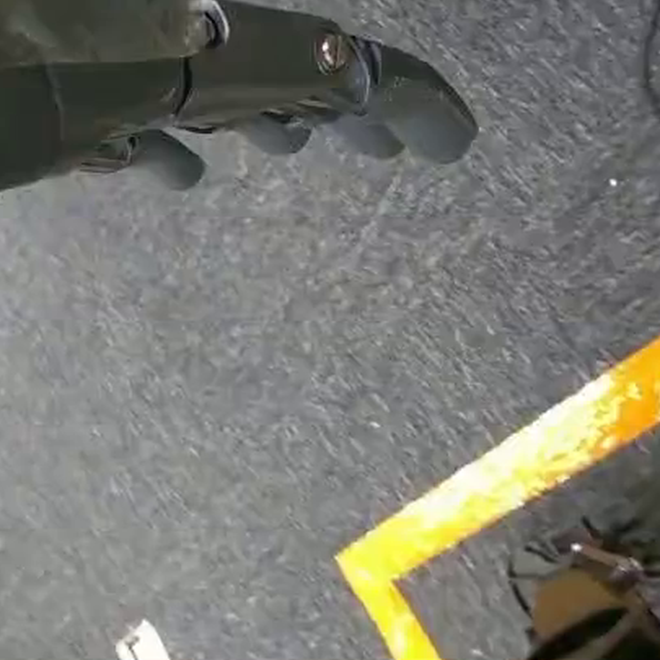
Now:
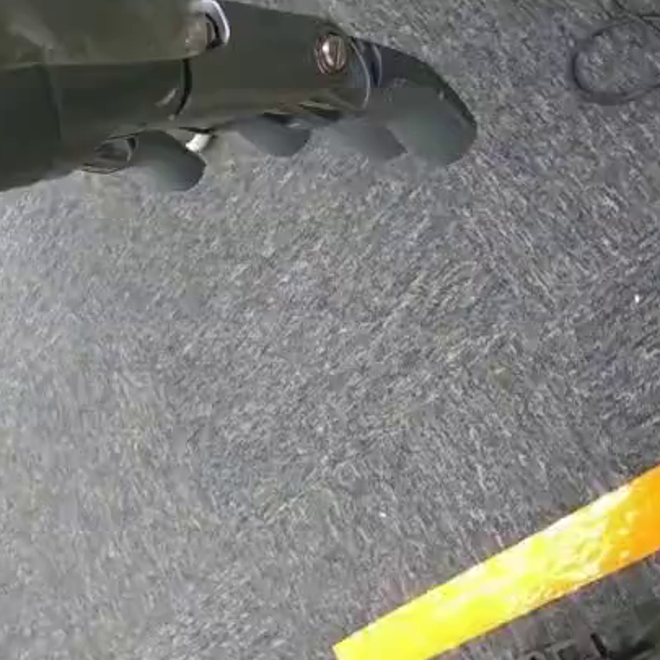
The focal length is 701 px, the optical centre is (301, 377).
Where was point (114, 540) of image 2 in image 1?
[115, 476]
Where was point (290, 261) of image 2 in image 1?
[265, 179]
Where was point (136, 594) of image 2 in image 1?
[141, 526]
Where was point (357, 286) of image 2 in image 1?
[334, 197]
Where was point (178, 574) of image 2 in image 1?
[180, 503]
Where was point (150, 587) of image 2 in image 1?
[155, 518]
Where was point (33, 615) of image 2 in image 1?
[44, 556]
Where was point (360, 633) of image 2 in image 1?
[361, 541]
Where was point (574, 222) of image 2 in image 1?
[546, 110]
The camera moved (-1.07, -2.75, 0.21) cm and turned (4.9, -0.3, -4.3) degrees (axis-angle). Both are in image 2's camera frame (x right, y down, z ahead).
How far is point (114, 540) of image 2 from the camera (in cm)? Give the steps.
In image 1: (115, 476)
Lens distortion: small
Corrected for the turn = (115, 476) rotated by (-4.9, 0.3, 4.3) degrees = (107, 523)
Disparity in y = 523 - 540 = -17 px
Pixels from centre = 523 - 377 = 146 px
Depth = (focal length * move down - pixels from centre * move ahead) / disparity = (701 * (-2.75) - 146 * 0.21) / (-17) = (-1927.75 - 30.66) / (-17) = -1958.41 / (-17) = 115.2 cm
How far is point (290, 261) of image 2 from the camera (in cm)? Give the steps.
In image 1: (265, 179)
Lens distortion: small
Corrected for the turn = (265, 179) rotated by (-4.9, 0.3, 4.3) degrees = (282, 240)
Disparity in y = 240 - 261 = -21 px
Pixels from centre = 240 - 377 = -137 px
Depth = (focal length * move down - pixels from centre * move ahead) / disparity = (701 * (-2.75) - (-137) * 0.21) / (-21) = (-1927.75 - (-28.77)) / (-21) = -1898.98 / (-21) = 90.4 cm
